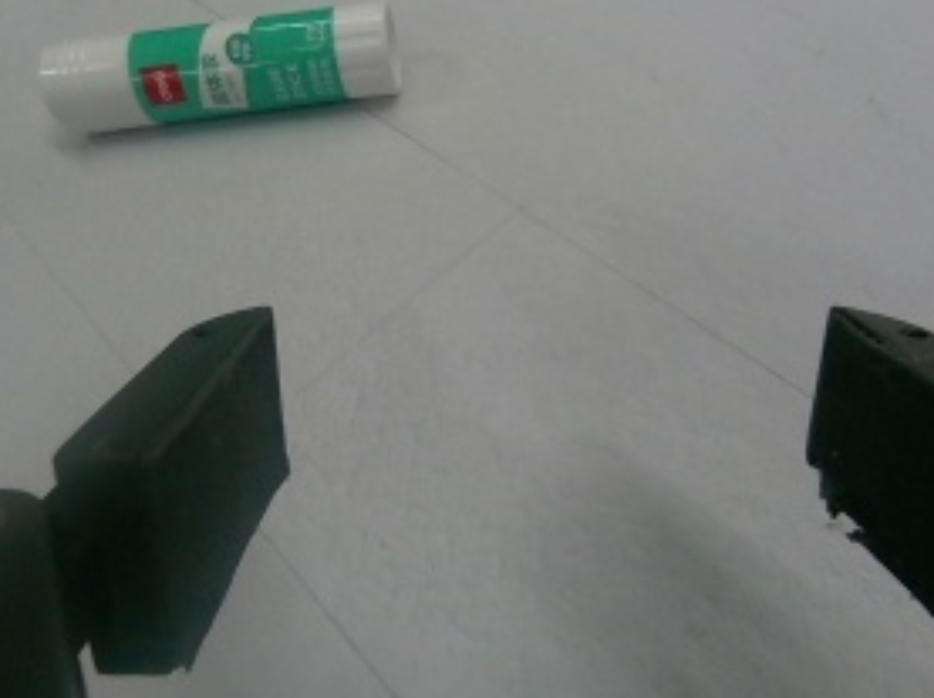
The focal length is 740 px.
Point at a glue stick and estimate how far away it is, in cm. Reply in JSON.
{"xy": [220, 65], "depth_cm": 19.5}
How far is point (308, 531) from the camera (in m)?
0.139
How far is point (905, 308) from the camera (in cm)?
15.5
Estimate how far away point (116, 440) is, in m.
0.065
